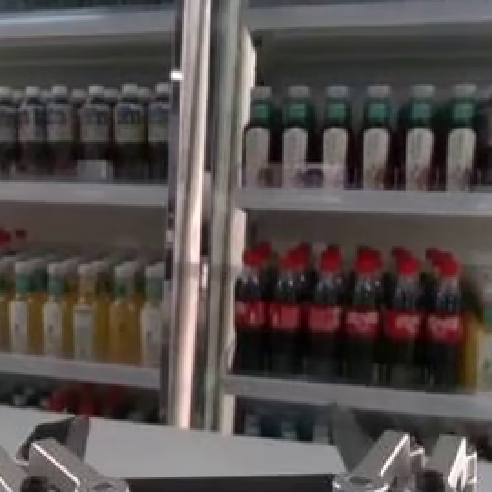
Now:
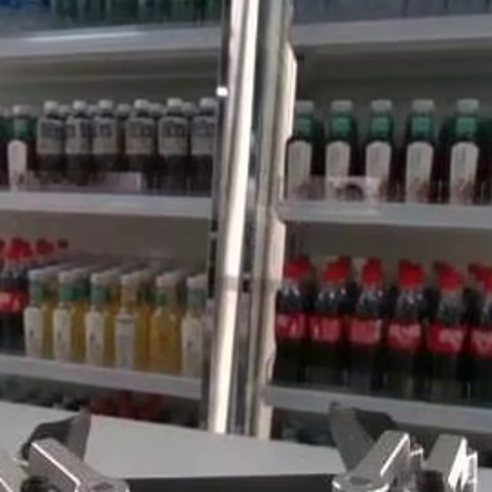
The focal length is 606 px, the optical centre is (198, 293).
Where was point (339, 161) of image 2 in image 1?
[297, 147]
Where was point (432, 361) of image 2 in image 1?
[390, 347]
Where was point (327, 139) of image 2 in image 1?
[284, 125]
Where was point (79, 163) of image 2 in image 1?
[33, 150]
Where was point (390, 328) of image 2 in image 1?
[349, 315]
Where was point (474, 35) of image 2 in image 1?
[429, 21]
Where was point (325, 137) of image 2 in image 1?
[282, 123]
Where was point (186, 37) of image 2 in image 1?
[141, 20]
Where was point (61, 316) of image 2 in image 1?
[18, 307]
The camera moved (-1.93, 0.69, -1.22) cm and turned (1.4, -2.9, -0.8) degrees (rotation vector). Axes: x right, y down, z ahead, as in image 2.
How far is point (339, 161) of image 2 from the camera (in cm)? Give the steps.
Match in image 1: (297, 147)
Lens distortion: small
With the camera's turn undone = (297, 147) rotated by (-1.4, 2.9, 0.8) degrees = (330, 163)
Parallax in x = 330 - 339 = -9 px, too small to triangulate
Depth by eye ≈ 114.1 cm
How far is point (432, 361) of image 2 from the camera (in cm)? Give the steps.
Match in image 1: (390, 347)
Lens distortion: small
With the camera's turn undone = (390, 347) rotated by (-1.4, 2.9, 0.8) degrees = (424, 366)
Parallax in x = 424 - 432 = -8 px, too small to triangulate
Depth by eye ≈ 109.1 cm
